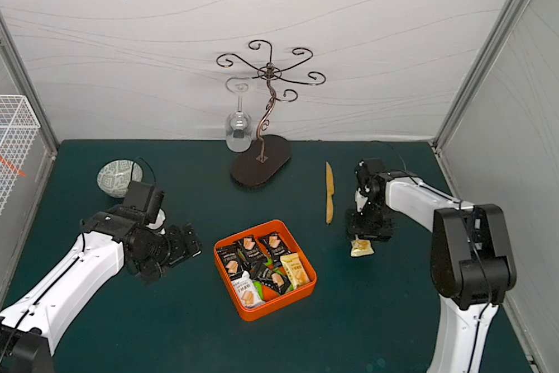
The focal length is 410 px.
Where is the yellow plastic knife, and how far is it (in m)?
(330, 180), 1.144 m
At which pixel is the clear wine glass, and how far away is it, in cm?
(237, 130), 99.4 cm
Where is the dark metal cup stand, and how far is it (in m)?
(265, 154), 1.166 m
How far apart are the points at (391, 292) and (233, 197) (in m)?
0.467
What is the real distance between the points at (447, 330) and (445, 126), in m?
0.770
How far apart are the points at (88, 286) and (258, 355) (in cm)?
46.7
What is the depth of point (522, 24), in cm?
93.8
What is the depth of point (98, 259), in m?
0.548
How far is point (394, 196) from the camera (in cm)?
74.7
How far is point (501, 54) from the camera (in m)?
1.012
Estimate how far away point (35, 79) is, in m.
1.088
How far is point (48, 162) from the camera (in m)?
1.245
